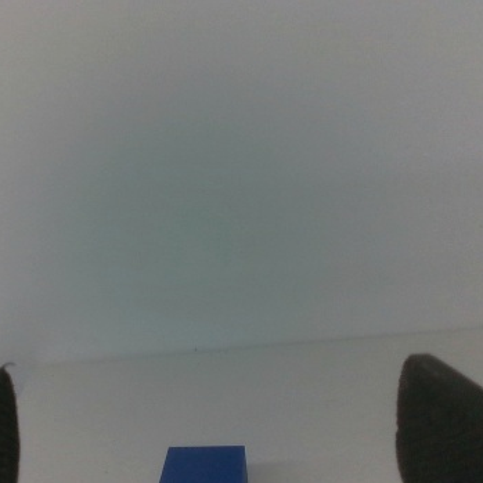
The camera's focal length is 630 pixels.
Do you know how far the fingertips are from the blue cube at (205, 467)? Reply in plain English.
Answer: I estimate 11.3 inches.
